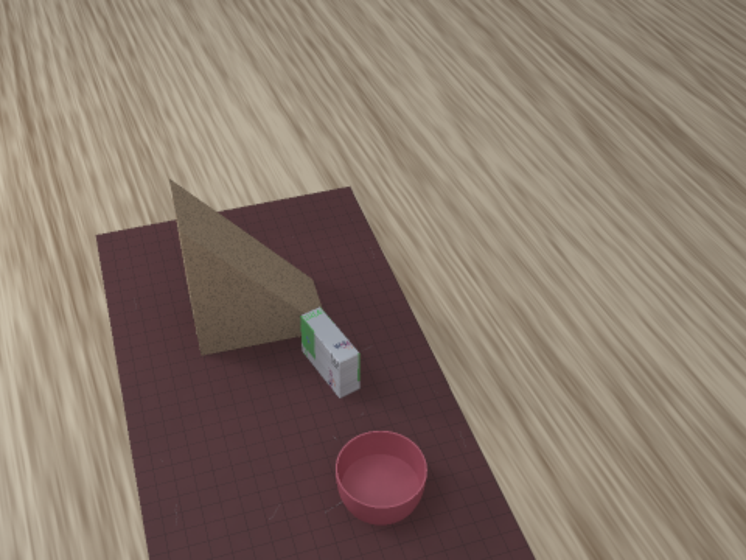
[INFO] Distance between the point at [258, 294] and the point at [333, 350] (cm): 8
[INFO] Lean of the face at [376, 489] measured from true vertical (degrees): 90
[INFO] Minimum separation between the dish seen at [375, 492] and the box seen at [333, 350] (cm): 6
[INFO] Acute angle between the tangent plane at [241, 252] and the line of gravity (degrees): 39
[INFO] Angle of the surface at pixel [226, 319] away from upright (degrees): 0
